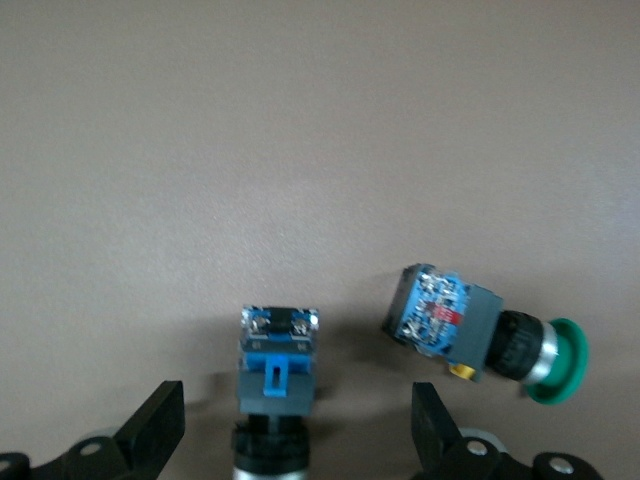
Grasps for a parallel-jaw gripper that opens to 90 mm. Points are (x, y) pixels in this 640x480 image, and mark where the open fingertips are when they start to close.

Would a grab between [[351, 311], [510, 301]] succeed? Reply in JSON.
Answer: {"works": false, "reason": "blocked"}

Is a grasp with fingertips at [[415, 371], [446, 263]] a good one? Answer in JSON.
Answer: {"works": true}

